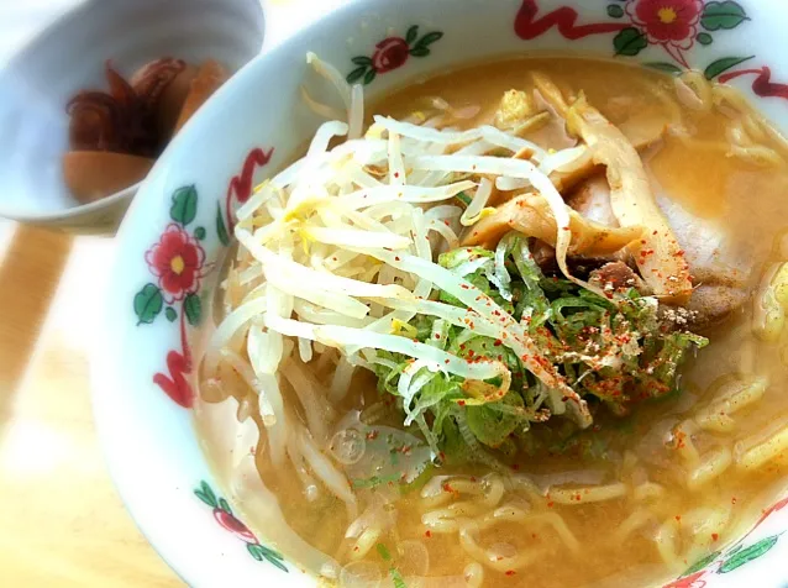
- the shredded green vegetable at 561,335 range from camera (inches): 11.3
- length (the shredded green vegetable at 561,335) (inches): 3.1
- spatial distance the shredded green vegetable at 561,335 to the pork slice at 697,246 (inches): 1.9
